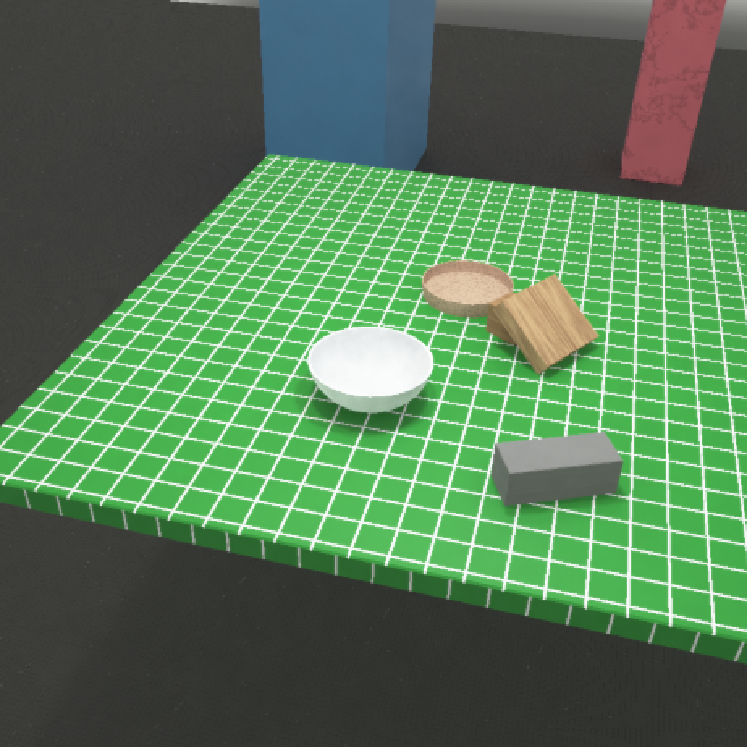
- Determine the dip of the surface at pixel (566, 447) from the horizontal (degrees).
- 0 degrees
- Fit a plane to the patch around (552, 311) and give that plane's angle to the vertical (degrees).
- 55 degrees
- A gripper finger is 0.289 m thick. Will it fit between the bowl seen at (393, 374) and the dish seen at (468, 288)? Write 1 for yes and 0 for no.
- 0
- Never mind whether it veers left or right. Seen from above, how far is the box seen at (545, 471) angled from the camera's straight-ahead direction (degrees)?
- 78 degrees
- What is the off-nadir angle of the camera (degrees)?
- 55 degrees
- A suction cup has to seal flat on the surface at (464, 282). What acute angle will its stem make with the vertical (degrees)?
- 0 degrees
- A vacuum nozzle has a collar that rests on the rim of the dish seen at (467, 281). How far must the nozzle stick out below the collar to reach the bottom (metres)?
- 0.016 m
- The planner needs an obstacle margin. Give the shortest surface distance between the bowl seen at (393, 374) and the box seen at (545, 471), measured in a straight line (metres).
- 0.115 m
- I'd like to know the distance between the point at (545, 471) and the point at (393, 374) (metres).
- 0.253 m
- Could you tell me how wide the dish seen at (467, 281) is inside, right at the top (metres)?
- 0.121 m
